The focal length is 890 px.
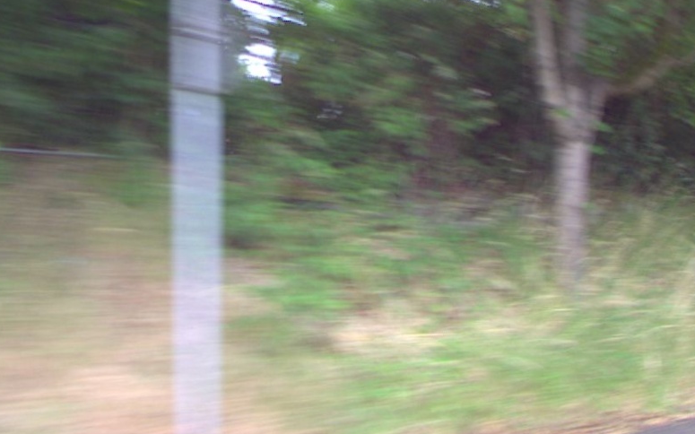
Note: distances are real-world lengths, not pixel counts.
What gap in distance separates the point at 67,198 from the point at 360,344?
2756 mm

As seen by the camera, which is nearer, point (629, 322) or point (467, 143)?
point (629, 322)

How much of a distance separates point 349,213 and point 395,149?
10.1 ft

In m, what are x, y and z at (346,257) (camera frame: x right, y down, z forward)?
(-0.03, 0.37, 8.51)

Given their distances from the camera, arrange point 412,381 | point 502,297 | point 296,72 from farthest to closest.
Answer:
point 296,72 → point 502,297 → point 412,381

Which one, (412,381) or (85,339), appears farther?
(412,381)

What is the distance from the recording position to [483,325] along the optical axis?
25.3 feet

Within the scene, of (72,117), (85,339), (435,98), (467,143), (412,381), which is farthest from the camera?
(467,143)

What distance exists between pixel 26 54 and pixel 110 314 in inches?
102

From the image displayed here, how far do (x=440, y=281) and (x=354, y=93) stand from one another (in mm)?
2260

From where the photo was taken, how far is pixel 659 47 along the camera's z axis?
1374cm

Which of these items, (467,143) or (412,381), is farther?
(467,143)

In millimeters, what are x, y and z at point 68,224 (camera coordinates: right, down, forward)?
(-2282, 56, 7071)

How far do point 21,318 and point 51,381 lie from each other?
1.57 feet

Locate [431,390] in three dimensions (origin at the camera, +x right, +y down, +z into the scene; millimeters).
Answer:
(628, 1281, 6895)

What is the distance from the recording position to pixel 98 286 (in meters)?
6.41

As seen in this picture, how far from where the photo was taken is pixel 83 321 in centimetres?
551

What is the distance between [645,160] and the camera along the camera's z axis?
16592mm

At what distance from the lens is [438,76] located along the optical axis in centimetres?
1191

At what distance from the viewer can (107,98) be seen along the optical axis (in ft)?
30.0

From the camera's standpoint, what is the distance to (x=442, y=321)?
8624mm

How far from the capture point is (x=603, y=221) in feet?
44.3

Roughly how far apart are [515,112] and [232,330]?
7.92 meters
